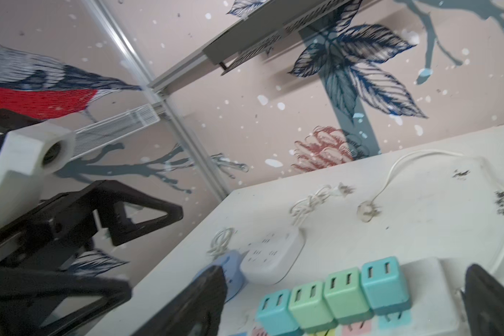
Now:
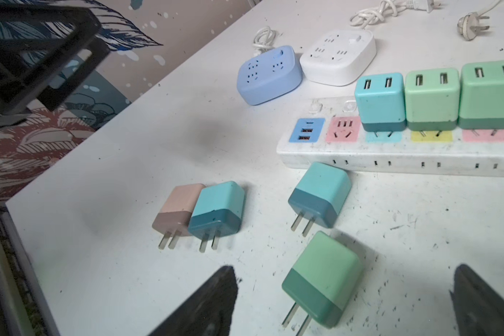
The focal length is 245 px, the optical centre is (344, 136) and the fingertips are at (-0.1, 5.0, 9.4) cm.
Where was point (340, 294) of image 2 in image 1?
out of view
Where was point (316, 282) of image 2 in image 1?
out of view
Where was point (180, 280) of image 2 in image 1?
out of view
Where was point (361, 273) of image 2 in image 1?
out of view
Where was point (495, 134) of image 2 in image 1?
[362, 326]
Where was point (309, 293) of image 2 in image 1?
out of view
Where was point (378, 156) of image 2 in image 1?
out of view
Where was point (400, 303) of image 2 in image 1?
out of view
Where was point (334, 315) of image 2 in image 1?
out of view
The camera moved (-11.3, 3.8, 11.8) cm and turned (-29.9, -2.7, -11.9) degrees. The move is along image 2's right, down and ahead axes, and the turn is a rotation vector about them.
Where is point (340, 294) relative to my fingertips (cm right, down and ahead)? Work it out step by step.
In image 1: out of view, so can't triangulate
Depth ~ 16.4 cm
Right of the camera ~ -0.3 cm
Down from the camera ~ 10.0 cm
Offset = (right, down, depth) - fingertips = (-0.3, 10.0, 16.4) - (-0.1, 5.0, 9.4) = (-0.2, 5.0, 7.0) cm
Between the fingers? no
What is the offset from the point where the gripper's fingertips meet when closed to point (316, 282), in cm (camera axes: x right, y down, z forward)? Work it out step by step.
In image 1: out of view, so can't triangulate
Depth ~ 16.7 cm
Right of the camera ~ -1.9 cm
Down from the camera ~ 9.3 cm
Offset = (right, down, depth) - fingertips = (-1.9, 9.3, 16.7) - (-0.1, 5.0, 9.4) = (-1.8, 4.3, 7.3) cm
Between the fingers? no
